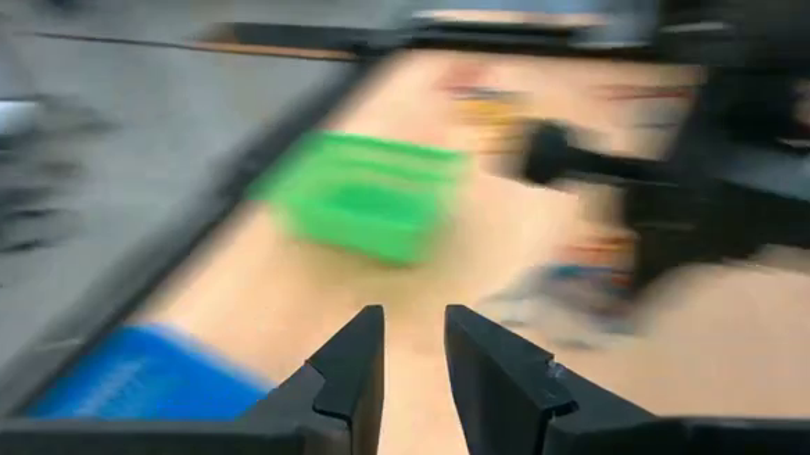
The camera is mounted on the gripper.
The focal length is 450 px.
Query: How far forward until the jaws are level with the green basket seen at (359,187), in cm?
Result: 36.6 cm.
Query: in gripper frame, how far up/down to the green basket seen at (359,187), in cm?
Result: Down: 4.0 cm.
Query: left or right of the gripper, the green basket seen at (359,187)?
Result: Left.
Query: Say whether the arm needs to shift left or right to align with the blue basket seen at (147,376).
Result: Left.
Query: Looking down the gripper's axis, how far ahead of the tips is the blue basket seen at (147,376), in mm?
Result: 173 mm.
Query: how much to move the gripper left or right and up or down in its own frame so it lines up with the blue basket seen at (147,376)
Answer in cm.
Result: Left: 17.0 cm; down: 13.6 cm.
